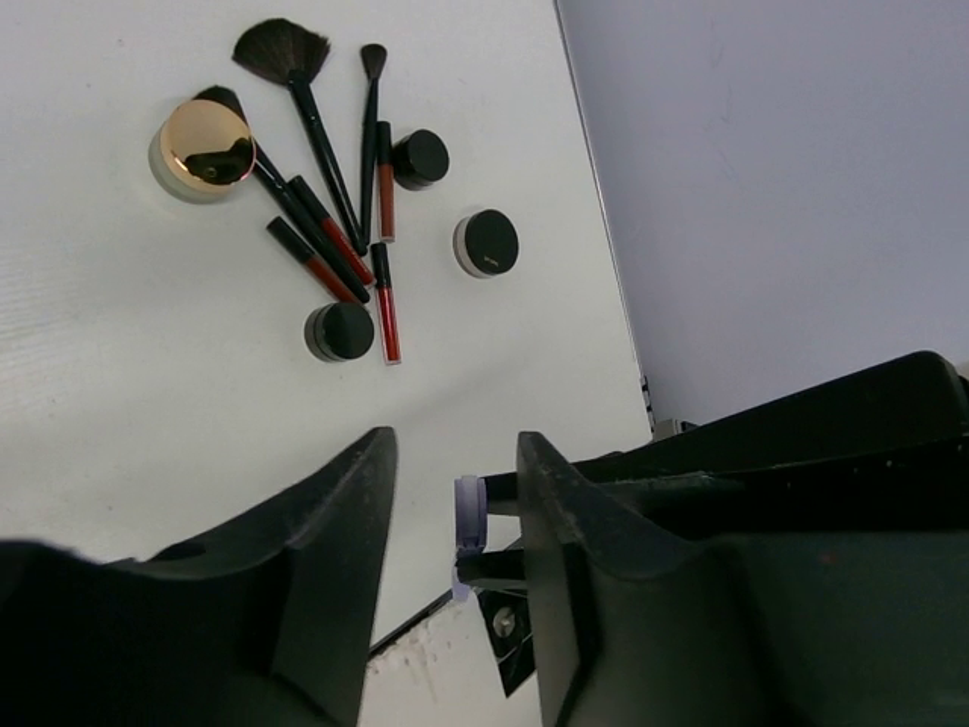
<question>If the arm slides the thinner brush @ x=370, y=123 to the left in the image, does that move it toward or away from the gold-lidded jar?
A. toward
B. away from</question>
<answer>A. toward</answer>
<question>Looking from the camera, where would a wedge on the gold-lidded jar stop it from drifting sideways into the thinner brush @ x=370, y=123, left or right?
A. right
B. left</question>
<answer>A. right</answer>
